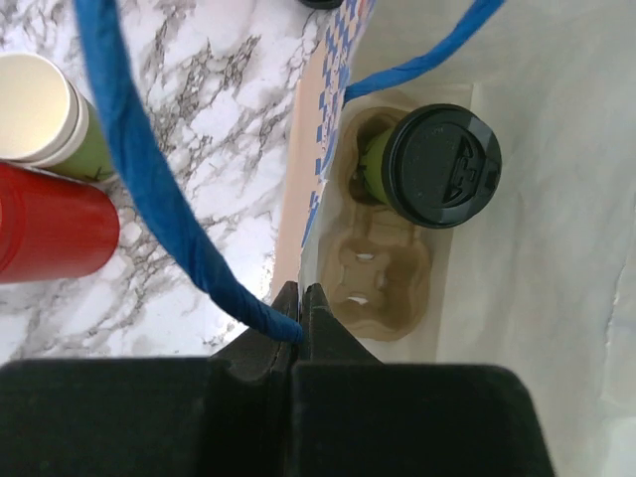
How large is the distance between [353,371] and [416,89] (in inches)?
16.22

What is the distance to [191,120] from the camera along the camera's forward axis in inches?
16.81

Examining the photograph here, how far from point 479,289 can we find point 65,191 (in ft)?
1.386

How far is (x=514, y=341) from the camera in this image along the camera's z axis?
40.9 cm

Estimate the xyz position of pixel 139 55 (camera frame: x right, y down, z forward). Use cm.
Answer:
(-20.2, -21.0, 43.1)

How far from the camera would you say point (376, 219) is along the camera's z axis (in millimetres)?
392

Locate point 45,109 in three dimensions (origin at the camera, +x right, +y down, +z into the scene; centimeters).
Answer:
(-21.9, -10.6, 30.6)

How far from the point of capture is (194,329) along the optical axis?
423 millimetres

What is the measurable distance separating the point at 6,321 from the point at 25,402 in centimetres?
52.3

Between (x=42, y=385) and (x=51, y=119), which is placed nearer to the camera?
(x=42, y=385)

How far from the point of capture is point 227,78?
1.398ft

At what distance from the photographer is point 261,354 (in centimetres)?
8.2

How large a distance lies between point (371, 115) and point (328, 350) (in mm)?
327

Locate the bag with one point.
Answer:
(556,247)

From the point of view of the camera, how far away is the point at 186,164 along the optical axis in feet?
1.400

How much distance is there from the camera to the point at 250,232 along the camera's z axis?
0.422 m

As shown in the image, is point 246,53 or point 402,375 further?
point 246,53

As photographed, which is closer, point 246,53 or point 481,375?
point 481,375
